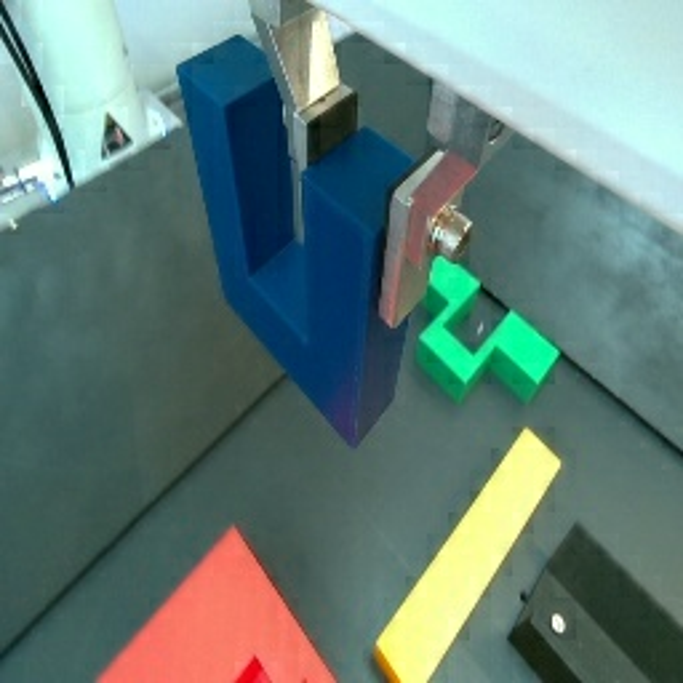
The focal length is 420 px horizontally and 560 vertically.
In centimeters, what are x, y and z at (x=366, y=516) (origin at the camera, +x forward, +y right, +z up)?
(38.1, 3.0, -11.8)

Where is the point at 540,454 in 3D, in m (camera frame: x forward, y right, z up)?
(0.372, 0.185, -0.074)

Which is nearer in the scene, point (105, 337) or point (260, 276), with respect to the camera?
point (260, 276)

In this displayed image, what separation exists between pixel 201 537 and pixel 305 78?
328mm

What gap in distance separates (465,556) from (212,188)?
27.9cm

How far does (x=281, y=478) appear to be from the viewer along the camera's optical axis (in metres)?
0.397

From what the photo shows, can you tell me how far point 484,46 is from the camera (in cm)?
6.3

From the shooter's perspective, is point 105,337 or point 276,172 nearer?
point 276,172

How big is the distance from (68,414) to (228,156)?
0.269 m

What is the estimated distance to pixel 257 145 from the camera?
0.166 meters

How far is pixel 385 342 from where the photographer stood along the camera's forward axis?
15.8 cm

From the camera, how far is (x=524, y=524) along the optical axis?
0.342 meters

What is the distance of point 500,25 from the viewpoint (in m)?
0.061

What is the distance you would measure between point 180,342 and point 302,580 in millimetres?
193

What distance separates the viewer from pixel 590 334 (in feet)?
1.478

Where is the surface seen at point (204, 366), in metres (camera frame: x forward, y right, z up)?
(0.398, -0.123, -0.016)

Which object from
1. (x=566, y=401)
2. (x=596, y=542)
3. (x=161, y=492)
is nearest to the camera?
(x=596, y=542)

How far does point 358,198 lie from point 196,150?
89mm

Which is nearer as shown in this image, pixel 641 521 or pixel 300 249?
pixel 300 249

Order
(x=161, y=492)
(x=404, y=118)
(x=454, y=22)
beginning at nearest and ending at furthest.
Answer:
(x=454, y=22) → (x=161, y=492) → (x=404, y=118)

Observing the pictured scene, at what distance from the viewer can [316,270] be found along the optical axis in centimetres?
14.6

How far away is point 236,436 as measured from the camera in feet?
1.369

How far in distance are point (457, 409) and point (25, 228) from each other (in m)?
0.404
